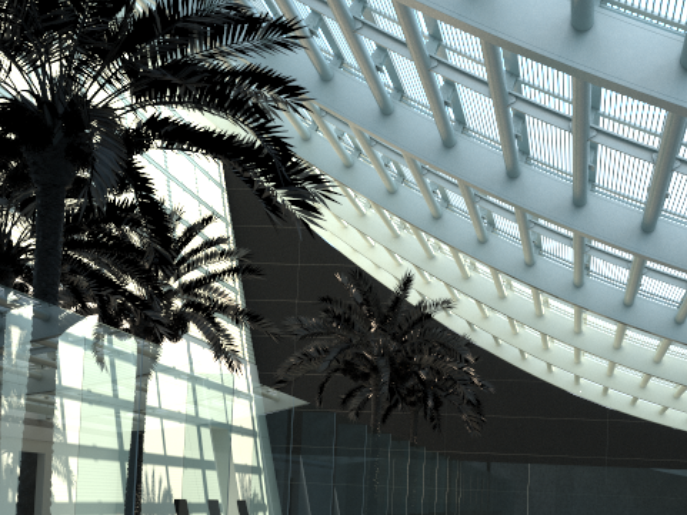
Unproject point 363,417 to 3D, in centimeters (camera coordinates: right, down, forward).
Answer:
(66, 534, 4140)

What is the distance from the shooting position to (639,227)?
1617 cm

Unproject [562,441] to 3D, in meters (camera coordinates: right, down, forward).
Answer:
(7.15, 6.00, 40.05)

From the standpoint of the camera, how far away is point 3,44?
34.7 feet

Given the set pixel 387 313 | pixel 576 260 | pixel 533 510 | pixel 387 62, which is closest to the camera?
pixel 387 62

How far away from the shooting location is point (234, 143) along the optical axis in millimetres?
11565

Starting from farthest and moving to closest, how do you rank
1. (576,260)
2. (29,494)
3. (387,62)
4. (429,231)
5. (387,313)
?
(387,313), (429,231), (576,260), (387,62), (29,494)

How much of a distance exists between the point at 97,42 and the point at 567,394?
31.8 m

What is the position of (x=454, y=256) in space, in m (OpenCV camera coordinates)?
(2.34, -0.02, 26.25)

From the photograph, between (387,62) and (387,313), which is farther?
(387,313)

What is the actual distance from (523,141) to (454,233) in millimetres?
6694

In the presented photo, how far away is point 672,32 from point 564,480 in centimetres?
2969

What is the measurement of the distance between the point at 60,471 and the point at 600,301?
48.2ft

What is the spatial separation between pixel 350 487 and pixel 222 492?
24.5 ft

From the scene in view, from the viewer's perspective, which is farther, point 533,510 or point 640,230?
point 533,510

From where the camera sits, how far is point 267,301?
42.8 m

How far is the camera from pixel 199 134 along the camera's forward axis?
11645 mm

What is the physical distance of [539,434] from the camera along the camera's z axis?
40.2m

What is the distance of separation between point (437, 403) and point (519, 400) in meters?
4.25

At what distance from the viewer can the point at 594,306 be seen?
870 inches

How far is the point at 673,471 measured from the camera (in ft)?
124

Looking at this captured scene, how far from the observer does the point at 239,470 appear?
13.6 metres

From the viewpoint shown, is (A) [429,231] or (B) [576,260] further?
(A) [429,231]
